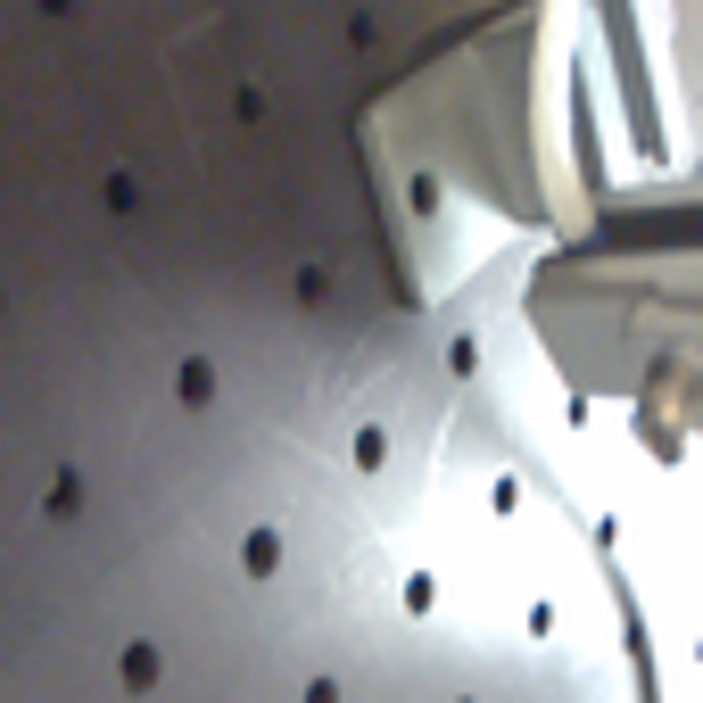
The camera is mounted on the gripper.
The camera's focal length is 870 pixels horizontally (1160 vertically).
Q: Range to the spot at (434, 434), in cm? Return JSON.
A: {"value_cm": 15.8}
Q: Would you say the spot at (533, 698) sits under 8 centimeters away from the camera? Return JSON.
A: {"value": false}
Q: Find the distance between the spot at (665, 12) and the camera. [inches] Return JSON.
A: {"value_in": 7.3}
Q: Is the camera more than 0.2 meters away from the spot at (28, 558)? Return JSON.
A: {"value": false}
